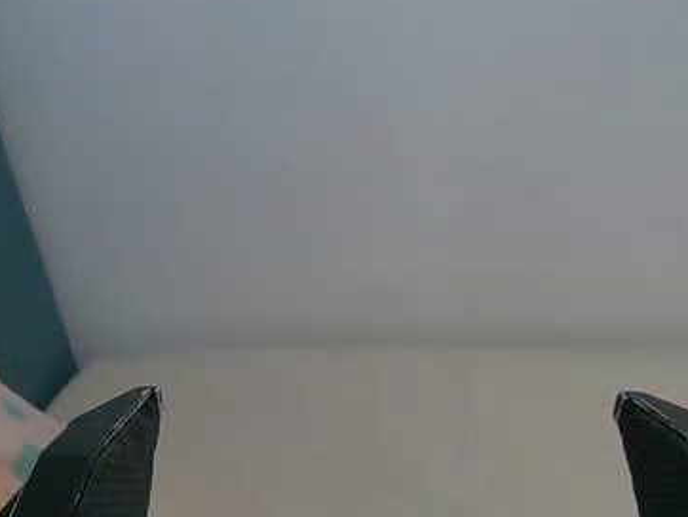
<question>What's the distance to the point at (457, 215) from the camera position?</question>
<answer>81.8 cm</answer>
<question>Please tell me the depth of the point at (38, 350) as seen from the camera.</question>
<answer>82.0 cm</answer>
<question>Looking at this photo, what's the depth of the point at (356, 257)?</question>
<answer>85.1 cm</answer>
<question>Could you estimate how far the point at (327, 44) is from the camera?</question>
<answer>77.1 cm</answer>
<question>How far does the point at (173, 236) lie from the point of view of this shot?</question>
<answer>86.7 cm</answer>
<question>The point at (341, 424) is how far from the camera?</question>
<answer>78.4 cm</answer>
